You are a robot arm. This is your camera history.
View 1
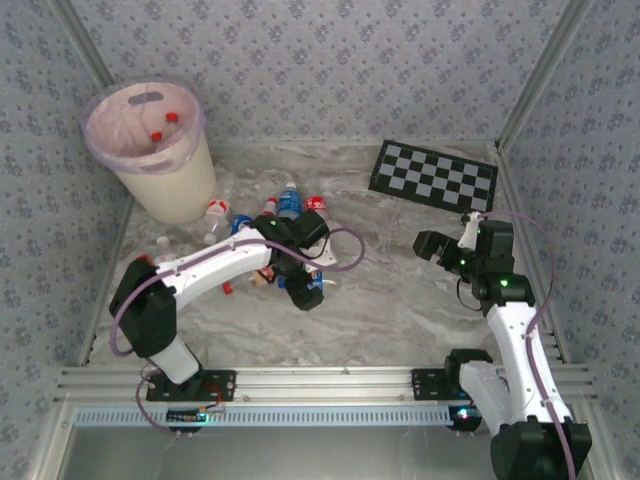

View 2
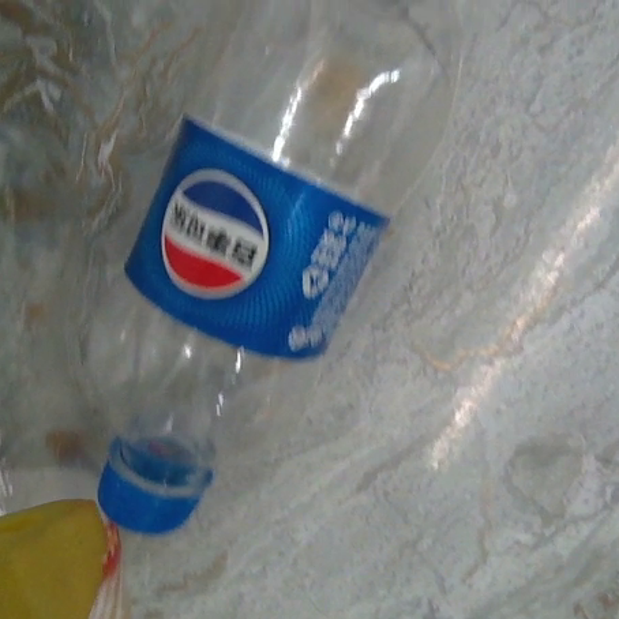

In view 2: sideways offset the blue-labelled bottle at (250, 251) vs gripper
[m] left: 0.024 m
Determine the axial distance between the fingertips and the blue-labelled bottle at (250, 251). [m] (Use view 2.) 0.042 m
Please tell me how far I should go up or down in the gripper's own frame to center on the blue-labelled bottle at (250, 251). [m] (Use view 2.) up: 0.037 m
